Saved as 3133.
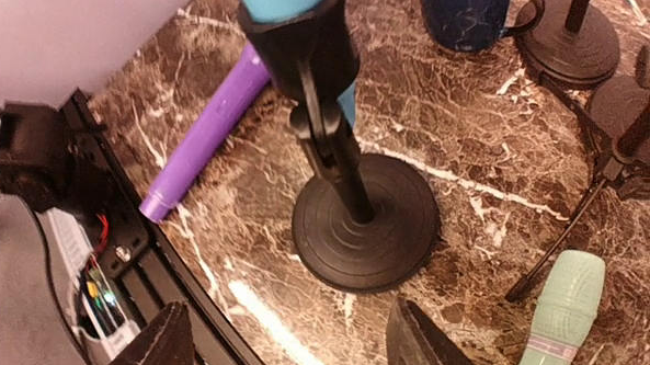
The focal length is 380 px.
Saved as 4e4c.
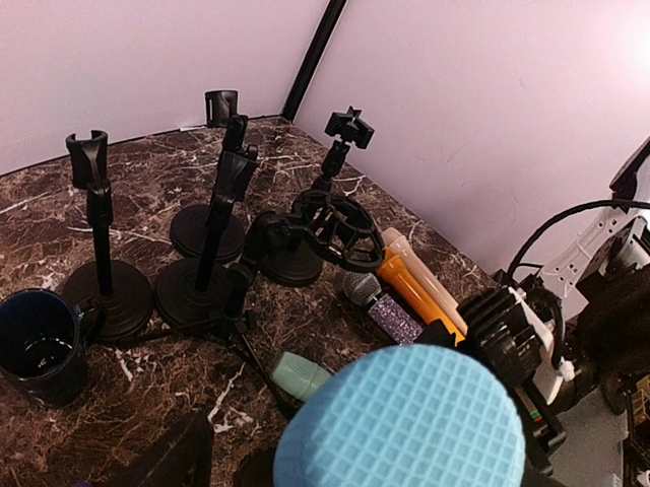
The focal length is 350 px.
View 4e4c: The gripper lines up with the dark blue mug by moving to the left.
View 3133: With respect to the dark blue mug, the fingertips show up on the left side of the frame.
